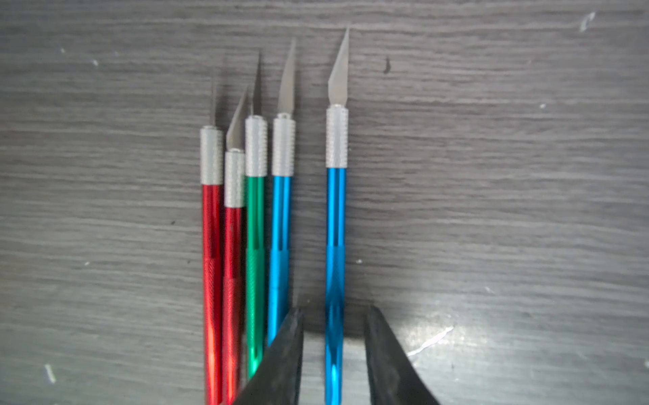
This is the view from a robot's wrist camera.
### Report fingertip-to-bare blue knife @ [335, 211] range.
4.7cm

